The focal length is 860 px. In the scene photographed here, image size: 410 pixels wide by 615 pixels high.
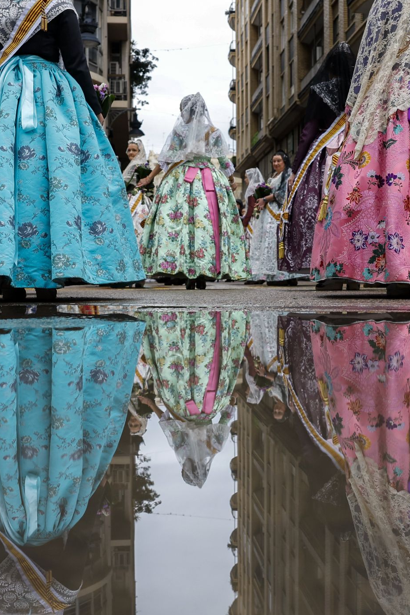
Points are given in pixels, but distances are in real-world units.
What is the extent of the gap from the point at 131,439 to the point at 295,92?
32.9 meters

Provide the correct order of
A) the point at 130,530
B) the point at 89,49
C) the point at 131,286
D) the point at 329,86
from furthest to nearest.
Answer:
the point at 89,49 → the point at 131,286 → the point at 329,86 → the point at 130,530

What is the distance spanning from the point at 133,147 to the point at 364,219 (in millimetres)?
9648

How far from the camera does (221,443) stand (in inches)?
41.8

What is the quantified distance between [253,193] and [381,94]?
848cm

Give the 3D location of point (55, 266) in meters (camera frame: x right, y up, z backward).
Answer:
(-0.73, 0.20, -4.21)

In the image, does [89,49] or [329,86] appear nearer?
[329,86]

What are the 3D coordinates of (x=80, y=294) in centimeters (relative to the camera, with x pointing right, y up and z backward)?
(-84, 9, -583)

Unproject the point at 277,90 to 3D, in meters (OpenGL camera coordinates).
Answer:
(3.19, 9.57, -37.64)

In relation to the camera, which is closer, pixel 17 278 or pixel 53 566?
pixel 53 566

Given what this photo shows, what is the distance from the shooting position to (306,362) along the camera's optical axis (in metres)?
1.82

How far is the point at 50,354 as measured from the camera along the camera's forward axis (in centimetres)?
186

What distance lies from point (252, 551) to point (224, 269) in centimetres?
836

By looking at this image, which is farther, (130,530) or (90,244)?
(90,244)

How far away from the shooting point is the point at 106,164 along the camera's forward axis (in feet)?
15.8

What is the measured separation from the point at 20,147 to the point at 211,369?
2.97m

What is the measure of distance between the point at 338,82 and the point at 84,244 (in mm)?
3279

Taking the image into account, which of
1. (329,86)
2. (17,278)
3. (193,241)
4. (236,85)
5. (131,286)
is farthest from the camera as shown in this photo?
(236,85)

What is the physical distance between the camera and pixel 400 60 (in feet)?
15.8

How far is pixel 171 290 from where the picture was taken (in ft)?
23.5

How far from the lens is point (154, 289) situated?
320 inches

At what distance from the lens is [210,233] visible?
8886 mm

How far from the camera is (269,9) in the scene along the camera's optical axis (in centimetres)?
4015
